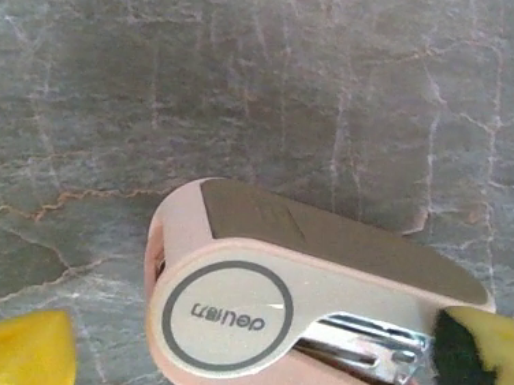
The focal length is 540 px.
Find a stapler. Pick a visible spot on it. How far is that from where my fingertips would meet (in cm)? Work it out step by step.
Where the fingertips would meet: pixel (250, 336), depth ≈ 9.4 cm
Stapler: pixel (291, 310), depth ≈ 8.7 cm
Ahead = object depth - fingertip depth = 8.7 - 9.4 = -0.7 cm
Right of the fingertips ≈ 0.7 cm
Down from the fingertips ≈ -0.7 cm
Distance = sqrt(ahead^2 + right^2 + down^2) = sqrt((-0.7)^2 + 0.7^2 + (-0.7)^2) = 1.2 cm
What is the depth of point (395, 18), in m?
0.105
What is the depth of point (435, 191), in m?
0.117
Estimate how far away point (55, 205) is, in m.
0.103
